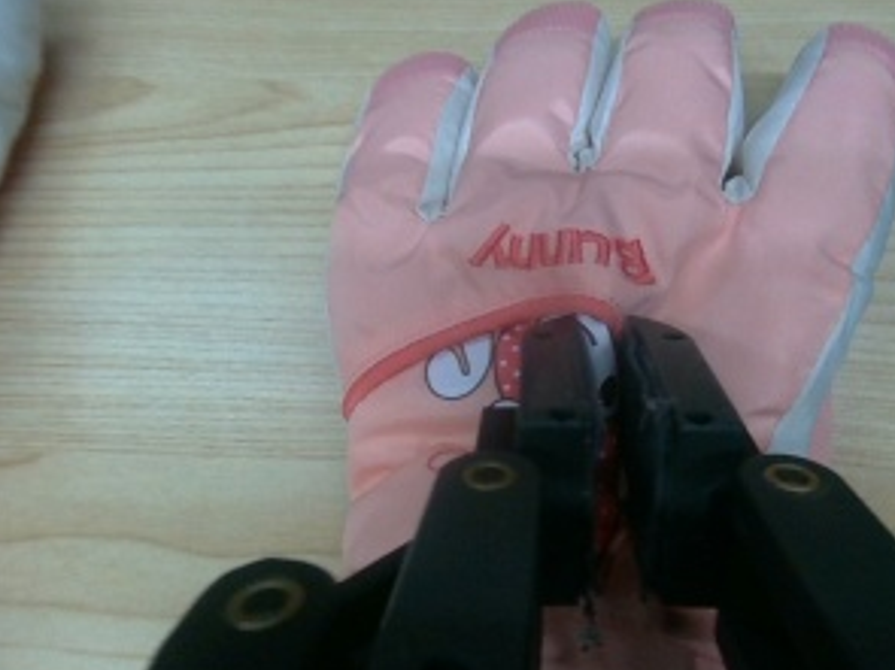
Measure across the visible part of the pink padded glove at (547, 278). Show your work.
Actual size ≈ 8.8 cm
Edge pixels: (332, 293), (877, 257)
Size in pixels = √((877 − 332)² + (293 − 257)²) = 546 px
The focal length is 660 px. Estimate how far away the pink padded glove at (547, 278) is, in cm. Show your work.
Distance = focal length × actual size / size in pixels = 660 × 8.8 / 546 = 10.6 cm
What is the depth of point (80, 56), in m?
0.172
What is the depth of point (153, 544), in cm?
13.0
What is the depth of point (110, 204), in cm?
15.7
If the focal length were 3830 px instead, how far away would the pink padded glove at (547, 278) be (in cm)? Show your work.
Distance = focal length × actual size / size in pixels = 3830 × 8.8 / 546 = 61.7 cm
